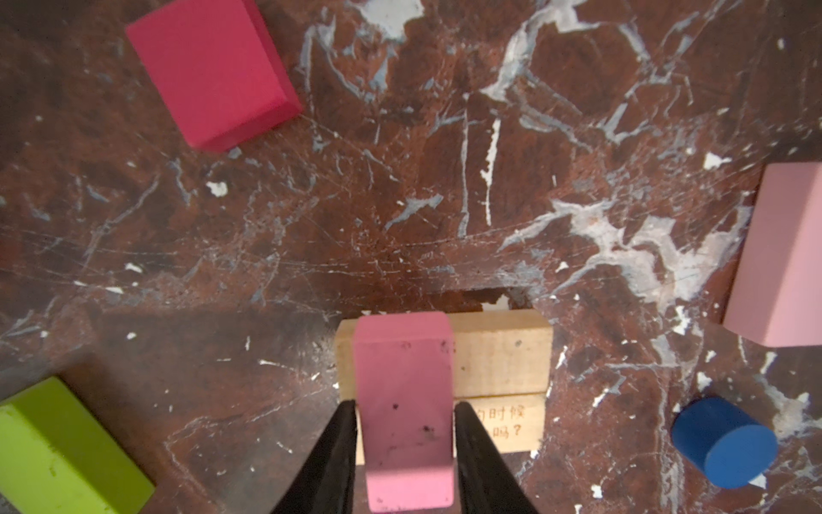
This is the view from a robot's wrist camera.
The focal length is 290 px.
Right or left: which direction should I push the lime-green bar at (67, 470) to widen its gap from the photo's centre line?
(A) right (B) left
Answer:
B
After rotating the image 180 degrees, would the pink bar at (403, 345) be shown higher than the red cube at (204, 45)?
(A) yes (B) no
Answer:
A
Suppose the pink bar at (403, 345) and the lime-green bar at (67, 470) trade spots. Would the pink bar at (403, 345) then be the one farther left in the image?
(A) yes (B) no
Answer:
A
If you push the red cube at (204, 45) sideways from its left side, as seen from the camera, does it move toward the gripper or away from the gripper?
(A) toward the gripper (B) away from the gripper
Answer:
A
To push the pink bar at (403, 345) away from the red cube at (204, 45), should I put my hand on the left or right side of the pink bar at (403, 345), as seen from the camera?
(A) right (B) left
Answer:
B
